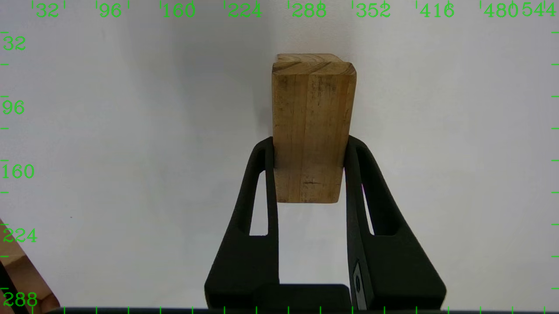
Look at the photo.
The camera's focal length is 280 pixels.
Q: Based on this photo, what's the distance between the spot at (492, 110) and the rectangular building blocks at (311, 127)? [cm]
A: Around 16.2 cm, point to point.
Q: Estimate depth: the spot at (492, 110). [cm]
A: Maybe 20.5 cm.
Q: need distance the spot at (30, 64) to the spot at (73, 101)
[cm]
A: roughly 2.7 cm
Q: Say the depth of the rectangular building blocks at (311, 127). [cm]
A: Somewhere near 12.8 cm.
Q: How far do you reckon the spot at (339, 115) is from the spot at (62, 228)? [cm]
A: It comes to 22.0 cm.
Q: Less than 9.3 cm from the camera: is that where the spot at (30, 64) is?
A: no
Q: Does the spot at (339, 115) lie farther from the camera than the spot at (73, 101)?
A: no
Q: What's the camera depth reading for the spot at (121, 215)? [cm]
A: Close to 21.1 cm.
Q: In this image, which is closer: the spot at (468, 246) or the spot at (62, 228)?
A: The closer one is the spot at (62, 228).
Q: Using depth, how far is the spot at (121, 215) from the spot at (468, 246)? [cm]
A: It's about 30.7 cm.
